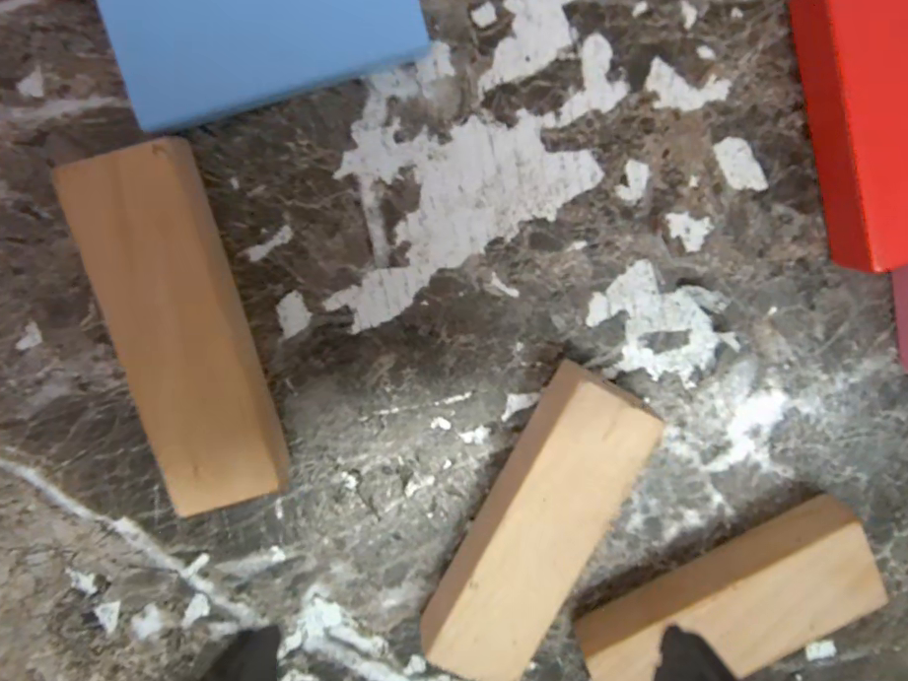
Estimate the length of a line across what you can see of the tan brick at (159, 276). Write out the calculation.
Physical size ≈ 7.5 cm
Edges: (117, 150), (235, 503)
Size in the image = √((235 - 117)² + (503 - 150)²) = 372 px
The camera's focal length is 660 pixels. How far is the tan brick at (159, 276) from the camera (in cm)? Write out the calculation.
Distance from the camera = focal length · physical size / size in the image = 660 · 7.5 / 372 = 13.3 cm
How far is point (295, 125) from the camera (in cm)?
14.8
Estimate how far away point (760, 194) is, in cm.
15.9
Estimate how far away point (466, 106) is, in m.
0.15
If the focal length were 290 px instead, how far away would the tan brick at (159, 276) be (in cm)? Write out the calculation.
Distance from the camera = focal length · physical size / size in the image = 290 · 7.5 / 372 = 5.8 cm
